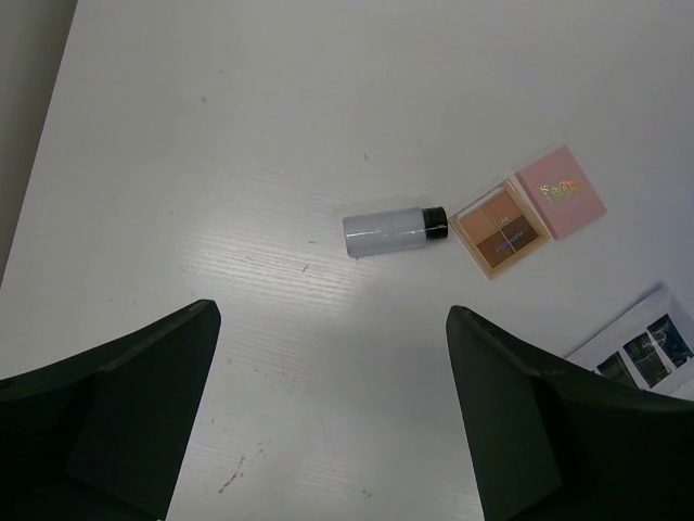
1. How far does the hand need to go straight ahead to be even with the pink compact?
~22.5 cm.
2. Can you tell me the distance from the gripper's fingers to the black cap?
~24.4 cm.
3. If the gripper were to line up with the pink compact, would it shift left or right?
Right.
